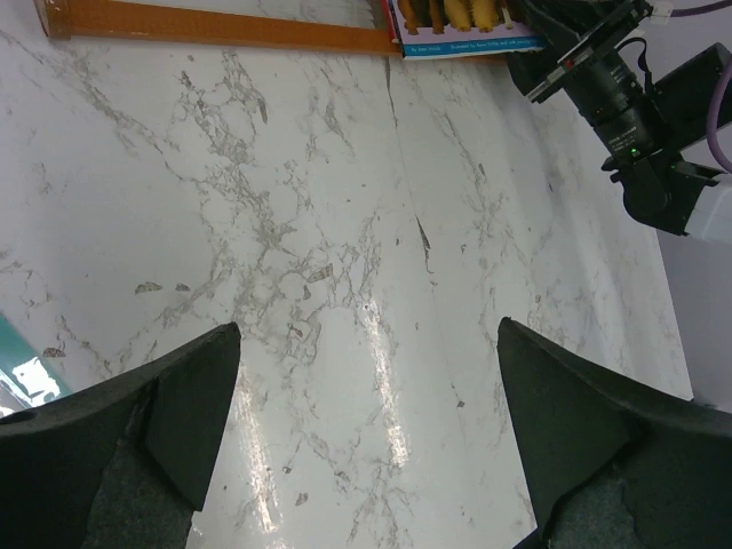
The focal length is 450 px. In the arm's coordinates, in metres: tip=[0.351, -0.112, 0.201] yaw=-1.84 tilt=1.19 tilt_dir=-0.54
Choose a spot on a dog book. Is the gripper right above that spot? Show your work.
Dog book: pixel (436, 29)
Spot straight below the gripper: (218, 358)
Gap right in the picture ~ 0.165 m
Gap up in the picture ~ 0.306 m
Picture right, in the arm's axes = (cos(yaw), sin(yaw)) = (cos(-1.84), sin(-1.84)) = (-0.266, -0.964)
Picture up, in the arm's axes = (-sin(yaw), cos(yaw)) = (0.964, -0.266)
Move = gap right * picture right + gap up * picture up = 0.165 * (-0.266, -0.964) + 0.306 * (0.964, -0.266) = (0.251, -0.240) m
Goal = tip + move = (0.351, -0.112) + (0.251, -0.240) = (0.602, -0.352) m
Distance to move = sqrt(0.251**2 + (-0.240)**2) = 0.347 m
Lined up (within 0.02 m)? 0.347 >= 0.02, so no
